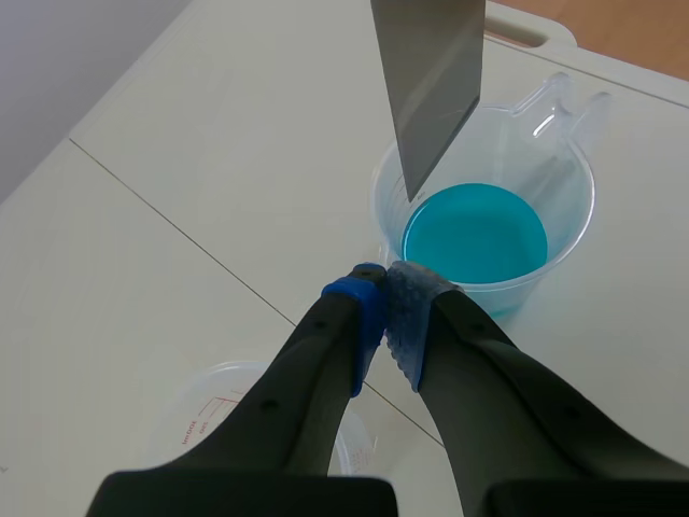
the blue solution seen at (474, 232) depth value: 10 inches
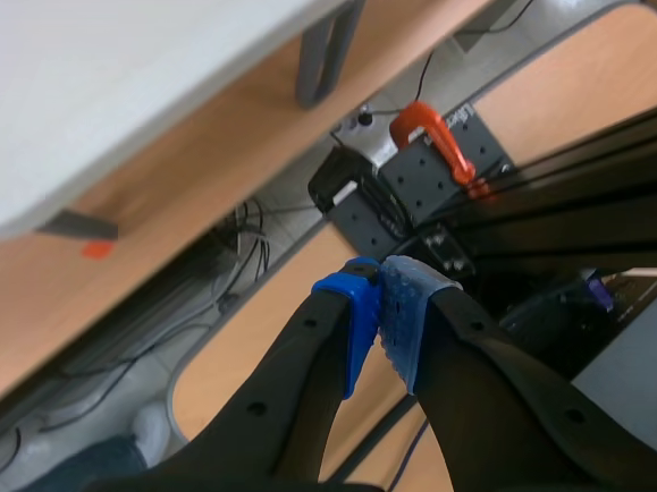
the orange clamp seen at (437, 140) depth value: 17 inches
